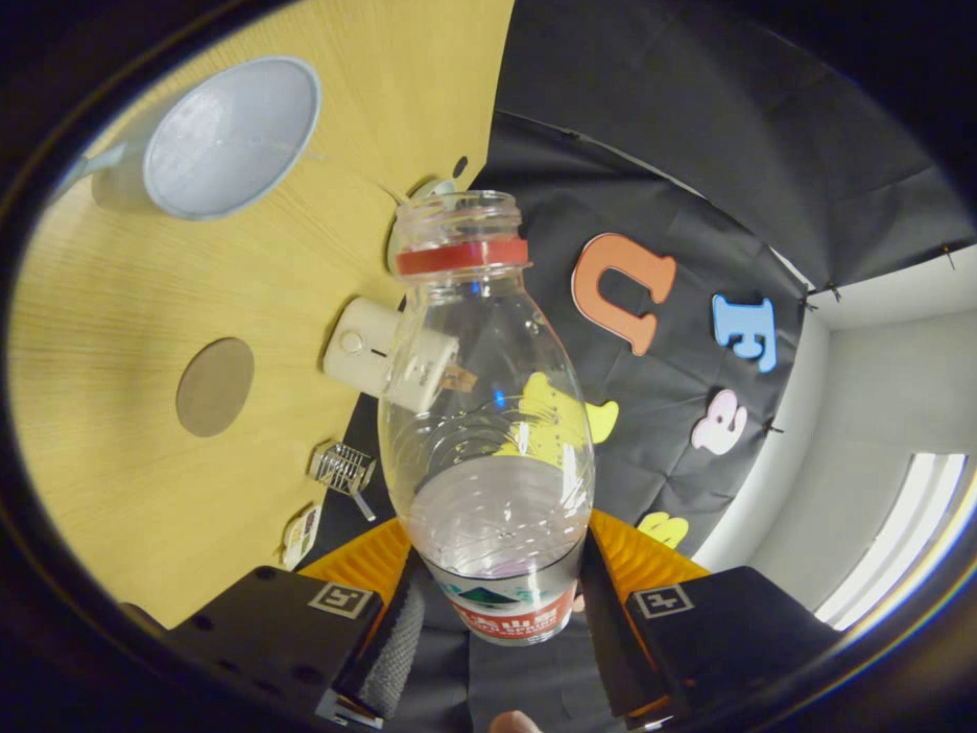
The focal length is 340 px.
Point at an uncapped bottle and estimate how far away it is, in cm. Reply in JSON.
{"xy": [485, 406], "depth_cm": 7.9}
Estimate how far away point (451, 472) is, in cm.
8.1
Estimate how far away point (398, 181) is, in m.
0.42
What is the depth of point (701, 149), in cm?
64.4
